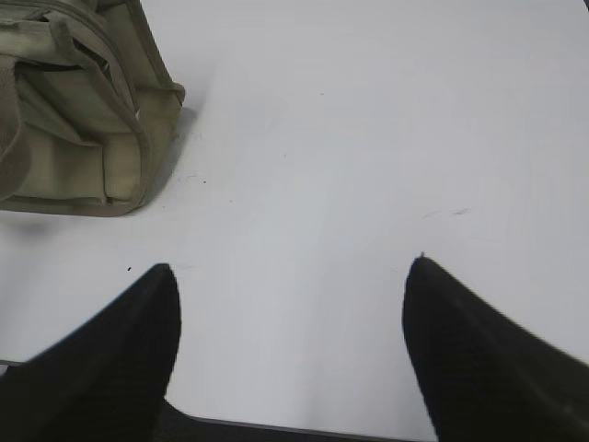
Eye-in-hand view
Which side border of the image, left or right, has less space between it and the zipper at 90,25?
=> left
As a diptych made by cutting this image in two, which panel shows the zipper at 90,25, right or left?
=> left
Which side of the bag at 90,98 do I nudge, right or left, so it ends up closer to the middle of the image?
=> left
